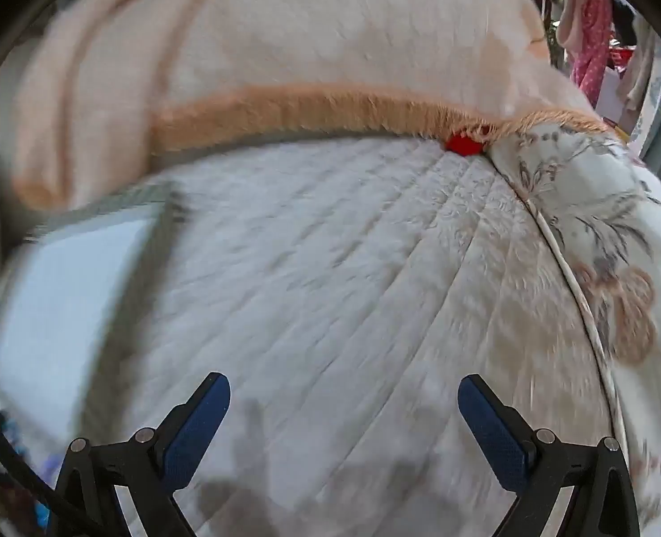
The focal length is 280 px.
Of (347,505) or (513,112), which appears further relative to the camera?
(513,112)

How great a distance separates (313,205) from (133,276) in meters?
0.137

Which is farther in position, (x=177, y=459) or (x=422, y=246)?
(x=422, y=246)

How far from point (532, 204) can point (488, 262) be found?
146 mm

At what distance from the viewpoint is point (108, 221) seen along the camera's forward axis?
0.670ft

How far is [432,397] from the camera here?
0.364ft

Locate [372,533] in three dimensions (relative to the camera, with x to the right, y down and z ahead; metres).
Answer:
(0.016, 0.104, 0.070)

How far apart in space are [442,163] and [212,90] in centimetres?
26.1

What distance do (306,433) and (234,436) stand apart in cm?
3.3

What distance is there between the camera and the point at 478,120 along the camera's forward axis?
295 millimetres

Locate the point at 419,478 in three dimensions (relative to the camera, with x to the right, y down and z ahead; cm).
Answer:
(3.7, 8.7, 8.6)

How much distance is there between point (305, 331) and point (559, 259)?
0.233 meters

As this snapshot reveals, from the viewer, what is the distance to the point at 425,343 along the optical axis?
0.426ft

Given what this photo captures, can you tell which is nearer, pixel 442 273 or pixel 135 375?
pixel 135 375

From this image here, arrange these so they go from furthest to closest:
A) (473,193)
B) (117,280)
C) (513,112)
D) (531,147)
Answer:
(513,112), (531,147), (473,193), (117,280)

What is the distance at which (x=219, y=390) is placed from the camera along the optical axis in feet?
0.305

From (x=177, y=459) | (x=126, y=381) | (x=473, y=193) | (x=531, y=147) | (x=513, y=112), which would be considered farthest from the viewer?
(x=513, y=112)

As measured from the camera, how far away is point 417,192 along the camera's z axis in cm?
22.0

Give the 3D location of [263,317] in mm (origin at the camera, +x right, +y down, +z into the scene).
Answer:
(-35, 25, 140)

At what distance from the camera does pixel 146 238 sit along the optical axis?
0.542 ft

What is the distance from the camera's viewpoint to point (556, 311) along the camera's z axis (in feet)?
0.482

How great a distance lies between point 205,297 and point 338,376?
8.9cm

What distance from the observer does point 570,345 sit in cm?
12.8
